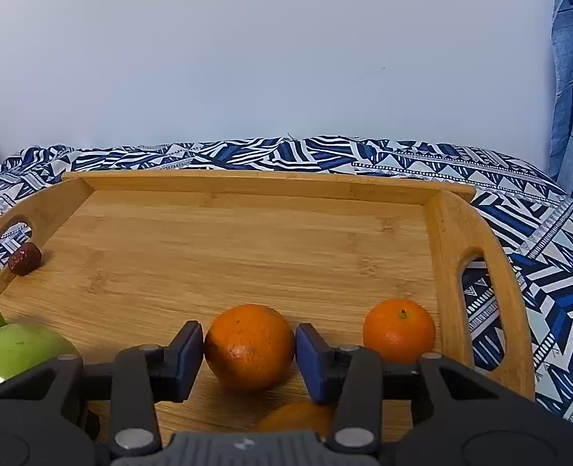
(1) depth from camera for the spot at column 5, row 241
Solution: 292 mm
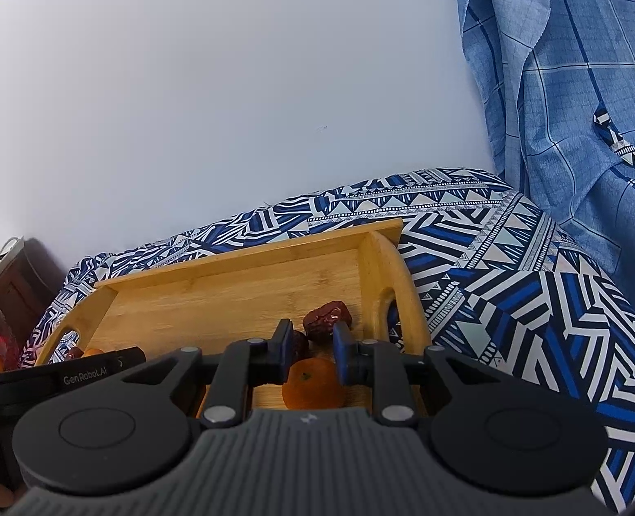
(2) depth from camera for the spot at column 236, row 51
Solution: 334 mm
